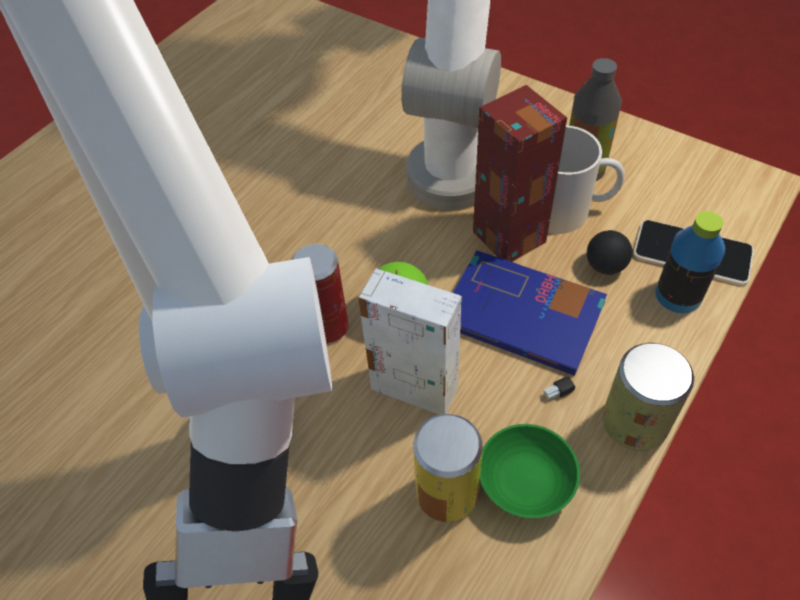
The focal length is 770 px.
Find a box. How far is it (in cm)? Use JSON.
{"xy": [516, 171], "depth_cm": 86.9}
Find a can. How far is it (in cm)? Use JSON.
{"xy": [447, 466], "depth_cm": 71.0}
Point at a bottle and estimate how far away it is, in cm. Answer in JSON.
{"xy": [691, 264], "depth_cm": 87.7}
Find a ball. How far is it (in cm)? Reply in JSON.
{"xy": [609, 252], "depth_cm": 94.7}
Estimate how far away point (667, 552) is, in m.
1.667
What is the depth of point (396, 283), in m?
0.765
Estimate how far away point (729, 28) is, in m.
2.767
